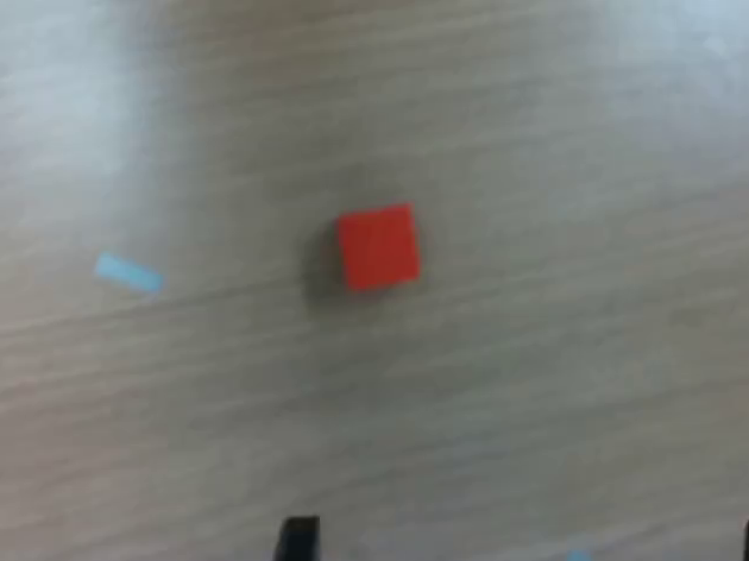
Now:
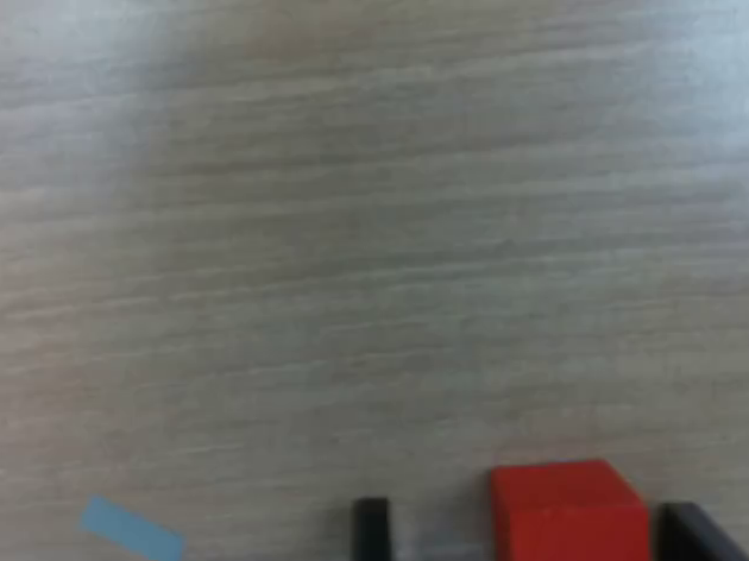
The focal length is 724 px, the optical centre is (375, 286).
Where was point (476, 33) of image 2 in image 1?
out of view
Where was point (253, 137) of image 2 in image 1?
[172, 28]
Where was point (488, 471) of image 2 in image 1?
[335, 221]
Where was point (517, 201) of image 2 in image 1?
[334, 56]
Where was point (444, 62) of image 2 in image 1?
out of view
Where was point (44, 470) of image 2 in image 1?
[69, 242]
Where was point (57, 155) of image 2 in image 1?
[56, 49]
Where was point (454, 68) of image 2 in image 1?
out of view
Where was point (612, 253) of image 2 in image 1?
[393, 83]
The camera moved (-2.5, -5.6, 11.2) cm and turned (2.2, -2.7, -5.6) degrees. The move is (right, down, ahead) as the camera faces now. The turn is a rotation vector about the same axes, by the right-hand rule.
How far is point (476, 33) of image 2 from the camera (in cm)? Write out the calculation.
Same point in image 1: out of view, so can't triangulate
Depth ~ 15.3 cm
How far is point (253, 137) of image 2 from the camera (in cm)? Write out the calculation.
Same point in image 1: (172, 28)
Lens distortion: small
Without the rotation = (172, 28) rotated by (-2.2, 2.7, 5.6) degrees = (235, 45)
Parallax in y = 45 - 137 = -92 px
Pixels from centre = 45 - 286 = -241 px
Depth = (focal length * move down - pixels from centre * move ahead) / parallax = (724 * (-5.6) - (-241) * 11.2) / (-92) = (-4054.4 - (-2699.2)) / (-92) = -1355.2 / (-92) = 14.7 cm
